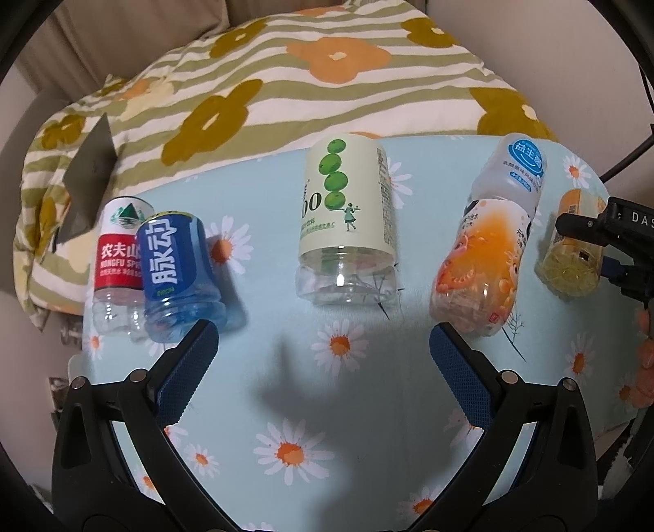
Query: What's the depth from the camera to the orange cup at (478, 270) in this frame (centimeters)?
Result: 12.9 cm or so.
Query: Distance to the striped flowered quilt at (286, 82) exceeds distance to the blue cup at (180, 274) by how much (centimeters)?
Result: I'd say 35.4 cm.
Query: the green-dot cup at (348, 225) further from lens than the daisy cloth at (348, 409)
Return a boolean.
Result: false
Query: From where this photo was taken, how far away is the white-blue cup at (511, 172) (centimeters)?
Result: Approximately 14.4 cm.
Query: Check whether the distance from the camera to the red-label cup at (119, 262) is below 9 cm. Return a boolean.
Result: false
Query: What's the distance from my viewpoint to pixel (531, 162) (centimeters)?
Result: I'd say 14.4 cm.
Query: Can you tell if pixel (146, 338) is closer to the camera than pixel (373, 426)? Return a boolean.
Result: false
